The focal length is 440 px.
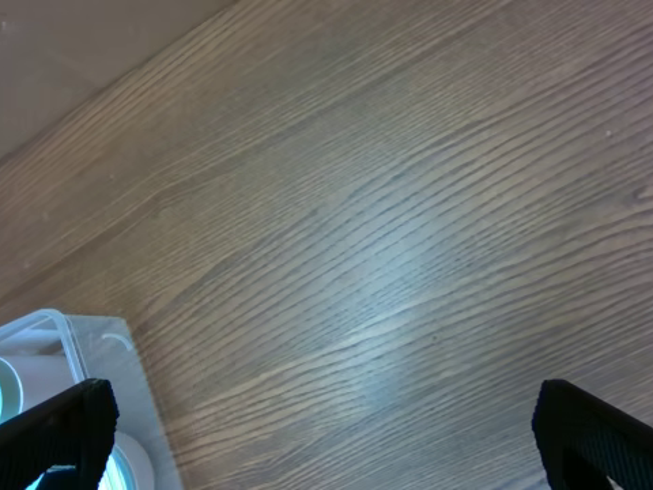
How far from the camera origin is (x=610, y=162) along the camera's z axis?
1.215ft

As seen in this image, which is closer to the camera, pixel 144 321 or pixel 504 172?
pixel 504 172

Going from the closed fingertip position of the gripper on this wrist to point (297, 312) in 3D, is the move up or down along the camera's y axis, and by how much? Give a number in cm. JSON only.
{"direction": "down", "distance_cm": 3.0}

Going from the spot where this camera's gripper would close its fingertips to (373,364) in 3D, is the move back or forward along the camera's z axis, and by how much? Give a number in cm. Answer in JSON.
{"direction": "forward", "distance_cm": 30.5}

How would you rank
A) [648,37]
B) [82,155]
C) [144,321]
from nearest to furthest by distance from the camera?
[648,37] < [144,321] < [82,155]

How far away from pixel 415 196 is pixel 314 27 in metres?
0.21

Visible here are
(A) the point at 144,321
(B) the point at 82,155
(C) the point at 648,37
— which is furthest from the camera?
(B) the point at 82,155

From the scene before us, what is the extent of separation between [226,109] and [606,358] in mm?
421

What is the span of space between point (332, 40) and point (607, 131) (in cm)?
26.7

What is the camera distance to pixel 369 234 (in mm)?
414

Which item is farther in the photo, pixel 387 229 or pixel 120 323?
pixel 120 323

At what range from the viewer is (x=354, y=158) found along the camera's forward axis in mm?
426

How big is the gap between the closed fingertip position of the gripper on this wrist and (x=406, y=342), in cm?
31.3

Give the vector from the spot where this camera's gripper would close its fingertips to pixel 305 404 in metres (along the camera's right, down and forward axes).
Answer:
(-0.018, 0.114, 0.316)

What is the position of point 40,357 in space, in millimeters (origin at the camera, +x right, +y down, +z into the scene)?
(-288, 113, 435)

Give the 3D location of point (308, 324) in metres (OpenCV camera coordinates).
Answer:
(-0.017, 0.075, 0.419)

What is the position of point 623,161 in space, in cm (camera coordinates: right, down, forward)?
(24.7, -7.0, 36.8)

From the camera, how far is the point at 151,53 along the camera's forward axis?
19.41 inches

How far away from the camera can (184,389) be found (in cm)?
44.2

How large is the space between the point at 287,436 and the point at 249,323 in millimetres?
111

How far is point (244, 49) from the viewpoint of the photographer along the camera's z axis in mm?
469

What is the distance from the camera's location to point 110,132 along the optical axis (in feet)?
1.64

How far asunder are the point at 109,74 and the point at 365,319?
395mm

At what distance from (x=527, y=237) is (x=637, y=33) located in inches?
7.76

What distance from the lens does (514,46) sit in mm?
400

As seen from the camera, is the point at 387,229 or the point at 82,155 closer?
the point at 387,229

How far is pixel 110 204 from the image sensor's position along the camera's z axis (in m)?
0.49
